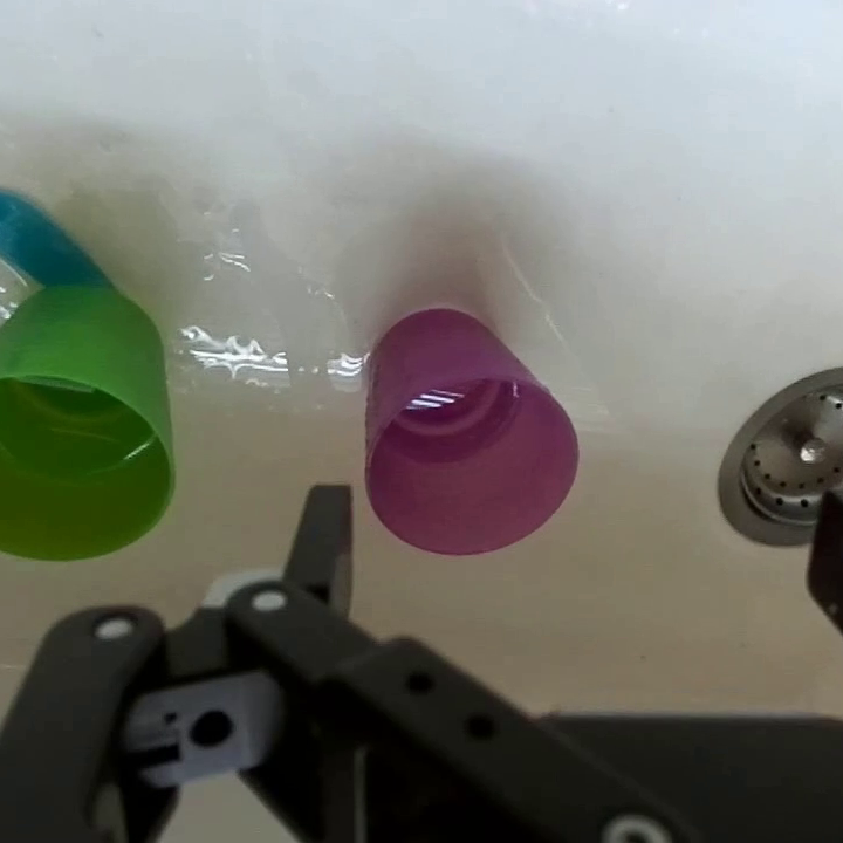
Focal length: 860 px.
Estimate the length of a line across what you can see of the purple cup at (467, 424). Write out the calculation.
True span ≈ 7.3 cm
Endpoints: (375, 513), (526, 369)
Apparent span = √((526 - 375)² + (513 - 369)²) = 209 px
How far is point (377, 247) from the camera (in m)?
0.347
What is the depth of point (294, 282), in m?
0.349
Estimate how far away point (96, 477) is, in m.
0.321
